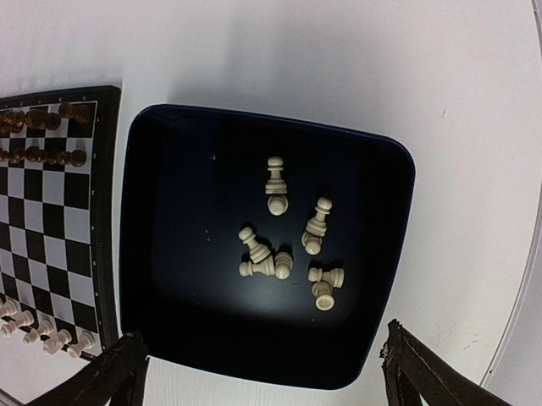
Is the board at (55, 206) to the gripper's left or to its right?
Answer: left
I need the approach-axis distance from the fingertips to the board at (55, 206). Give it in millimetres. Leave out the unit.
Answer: 145
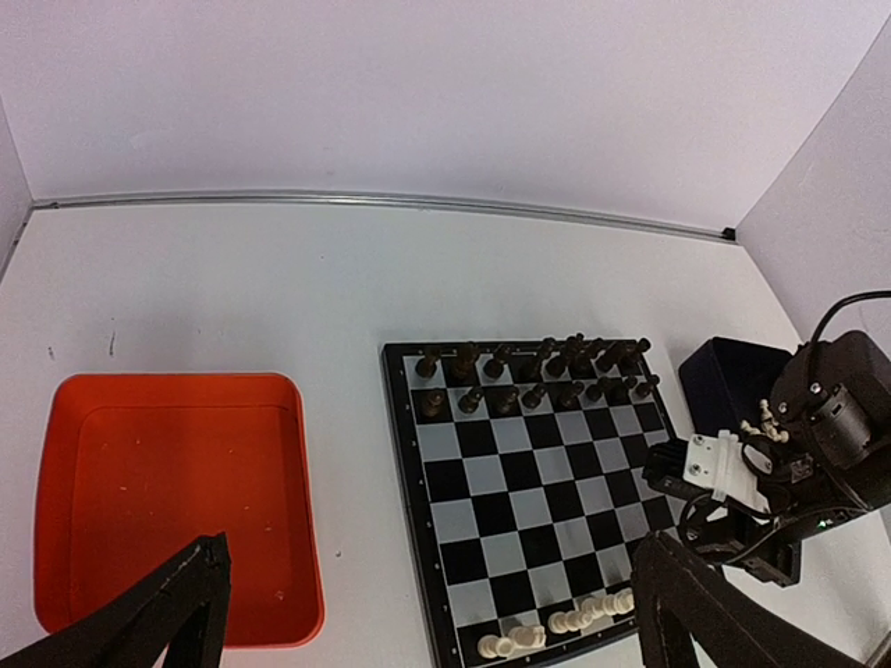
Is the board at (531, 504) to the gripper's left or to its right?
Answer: right
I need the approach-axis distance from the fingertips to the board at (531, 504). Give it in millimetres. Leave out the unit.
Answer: 196
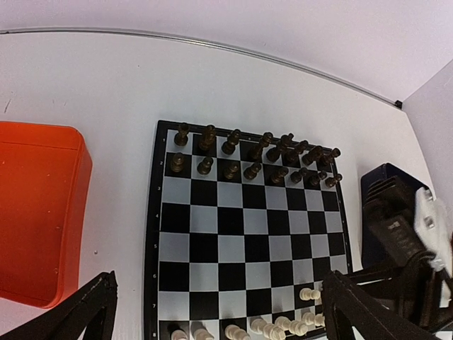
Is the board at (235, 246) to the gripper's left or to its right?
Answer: right
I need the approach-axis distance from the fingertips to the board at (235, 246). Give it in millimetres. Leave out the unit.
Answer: 136
